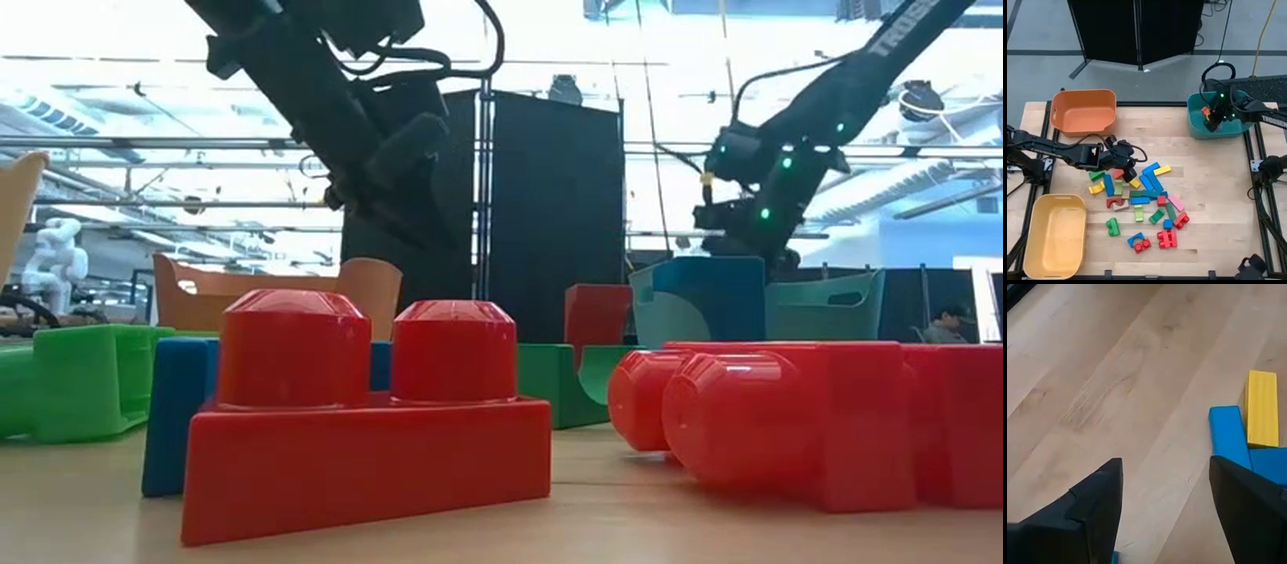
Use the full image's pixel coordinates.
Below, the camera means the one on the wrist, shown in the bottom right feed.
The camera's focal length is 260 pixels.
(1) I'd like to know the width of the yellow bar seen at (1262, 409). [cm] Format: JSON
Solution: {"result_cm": 2.6}
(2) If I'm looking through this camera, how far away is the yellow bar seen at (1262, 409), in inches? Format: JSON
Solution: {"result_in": 8.6}
